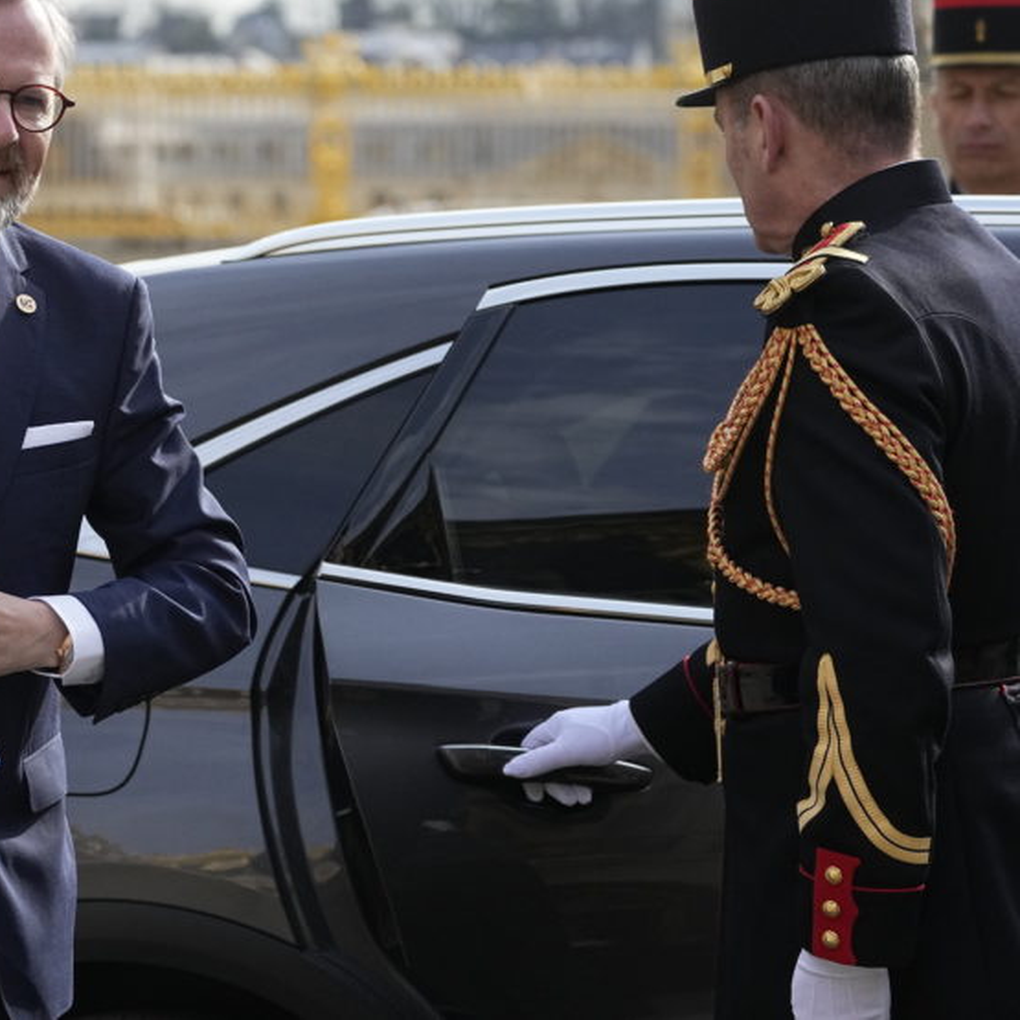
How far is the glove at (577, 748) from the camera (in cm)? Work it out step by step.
Endpoints: (525, 795), (630, 705)
Actual span ≈ 13.0 cm
Apparent span = √((630 - 525)² + (795 - 705)²) = 138 px
Focal length ≈ 6720 px
Depth = focal length · actual span / apparent span = 6720 · 13.0 / 138 = 633.0 cm
